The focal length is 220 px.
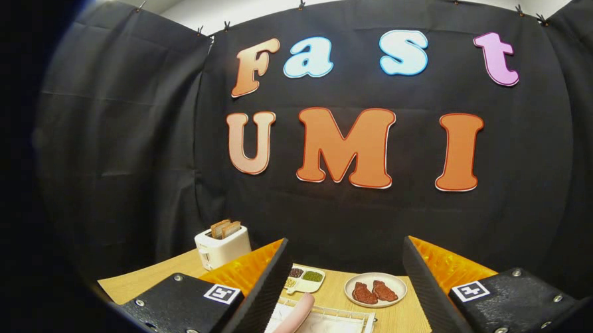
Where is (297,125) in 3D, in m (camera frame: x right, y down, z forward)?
(0.002, -0.180, 0.820)

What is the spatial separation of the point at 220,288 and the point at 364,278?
68.9 centimetres

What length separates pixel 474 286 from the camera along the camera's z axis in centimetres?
5.2

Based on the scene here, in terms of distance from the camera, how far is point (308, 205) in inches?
32.44

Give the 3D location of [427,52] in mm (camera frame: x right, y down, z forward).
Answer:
(440, -466, 563)

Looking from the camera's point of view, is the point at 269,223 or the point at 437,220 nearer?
the point at 437,220

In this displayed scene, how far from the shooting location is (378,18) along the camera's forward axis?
2.064 ft

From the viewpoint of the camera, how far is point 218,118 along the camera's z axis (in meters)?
1.03

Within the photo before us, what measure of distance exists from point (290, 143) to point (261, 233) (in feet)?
1.59

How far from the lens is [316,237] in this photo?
0.82 m

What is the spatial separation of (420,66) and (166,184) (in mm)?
1297

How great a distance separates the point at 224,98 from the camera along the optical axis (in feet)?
3.31

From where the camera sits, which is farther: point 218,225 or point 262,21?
point 262,21

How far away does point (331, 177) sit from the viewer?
771 millimetres

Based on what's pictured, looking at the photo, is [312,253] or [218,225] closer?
[218,225]

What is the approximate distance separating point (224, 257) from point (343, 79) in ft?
2.70

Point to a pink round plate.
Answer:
(291, 318)

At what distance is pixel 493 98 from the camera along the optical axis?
1.537ft
